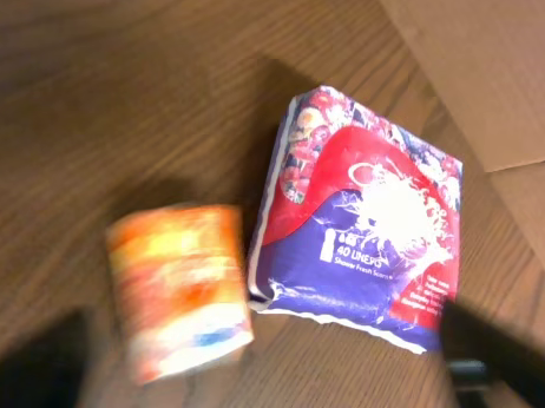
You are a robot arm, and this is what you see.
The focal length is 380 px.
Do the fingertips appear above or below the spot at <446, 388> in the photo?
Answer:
above
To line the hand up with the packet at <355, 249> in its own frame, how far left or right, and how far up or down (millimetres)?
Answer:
right: 53, then down: 38
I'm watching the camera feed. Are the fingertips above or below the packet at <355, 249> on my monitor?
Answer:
below
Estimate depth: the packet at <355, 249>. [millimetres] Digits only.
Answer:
200
